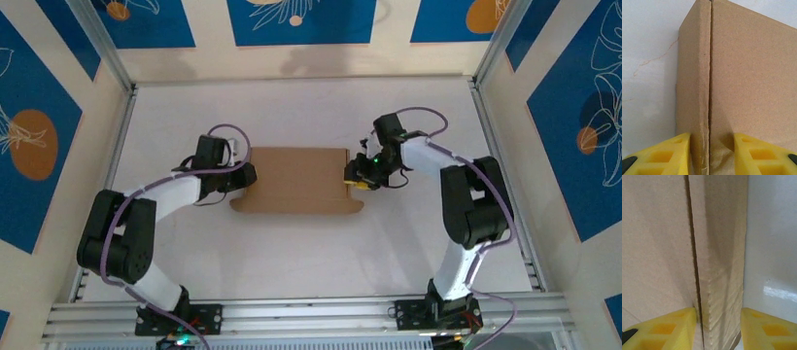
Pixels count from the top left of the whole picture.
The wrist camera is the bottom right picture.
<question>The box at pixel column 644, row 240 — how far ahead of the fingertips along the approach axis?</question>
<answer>3 cm.</answer>
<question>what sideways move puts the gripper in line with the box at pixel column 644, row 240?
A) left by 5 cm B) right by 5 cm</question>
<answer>A)</answer>
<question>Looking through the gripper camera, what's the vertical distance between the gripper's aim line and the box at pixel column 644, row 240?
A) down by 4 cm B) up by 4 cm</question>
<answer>B)</answer>
